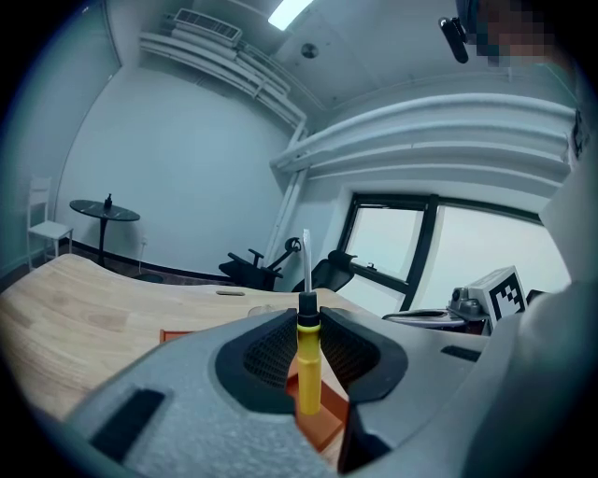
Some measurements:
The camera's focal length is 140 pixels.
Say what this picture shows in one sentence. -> A gripper holds a yellow and black tool with a thin shaft above a light wooden table in a pale room with pipes along the walls.
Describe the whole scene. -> A wide-angle view looks past a grey gripper with dark pads to a wooden tabletop with an orange-brown tray-like object on it. Behind it are a small round dark table with a bottle on it, a white chair, dark office chairs and a black-framed window. White pipes run along the walls near the ceiling, and part of a person with a blurred face is at the top right.
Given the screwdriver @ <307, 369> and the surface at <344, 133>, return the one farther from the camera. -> the surface at <344, 133>
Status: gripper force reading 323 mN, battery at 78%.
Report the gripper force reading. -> 323 mN
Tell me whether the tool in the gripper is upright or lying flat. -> It is upright, with its shaft pointing up.
